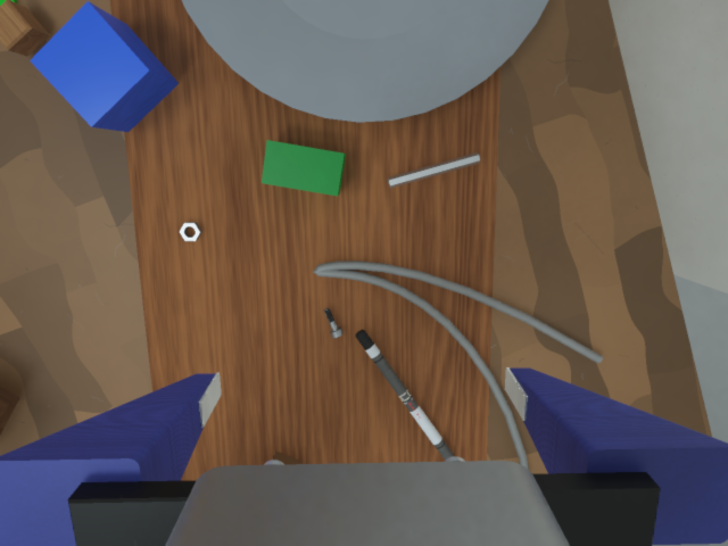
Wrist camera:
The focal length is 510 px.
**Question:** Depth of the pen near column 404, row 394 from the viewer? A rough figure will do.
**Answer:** 40 centimeters from the camera.

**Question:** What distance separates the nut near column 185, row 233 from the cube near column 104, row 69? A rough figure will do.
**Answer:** About 12 centimeters apart.

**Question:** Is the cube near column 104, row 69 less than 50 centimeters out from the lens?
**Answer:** Yes.

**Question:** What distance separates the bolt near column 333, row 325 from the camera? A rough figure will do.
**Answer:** 39 centimeters.

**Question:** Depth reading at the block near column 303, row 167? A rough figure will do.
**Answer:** Close to 34 centimeters.

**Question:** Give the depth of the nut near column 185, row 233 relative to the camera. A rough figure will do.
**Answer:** 38 centimeters, roughly.

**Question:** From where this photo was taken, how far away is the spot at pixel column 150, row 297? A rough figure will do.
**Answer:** Roughly 40 centimeters.

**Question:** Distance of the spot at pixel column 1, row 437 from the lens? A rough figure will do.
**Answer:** About 42 centimeters from the camera.

